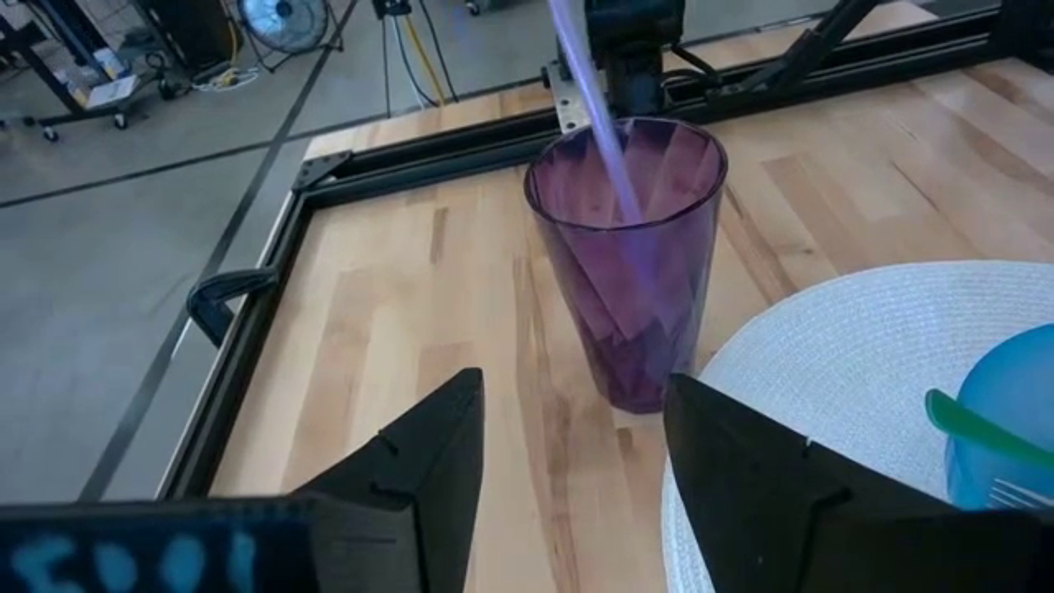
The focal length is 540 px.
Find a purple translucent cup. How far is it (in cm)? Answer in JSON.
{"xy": [628, 247], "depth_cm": 21.5}
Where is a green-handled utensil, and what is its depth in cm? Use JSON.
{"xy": [972, 425], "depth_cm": 21.4}
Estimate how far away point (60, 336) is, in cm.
204.6
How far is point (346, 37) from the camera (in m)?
3.892
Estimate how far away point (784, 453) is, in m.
0.071
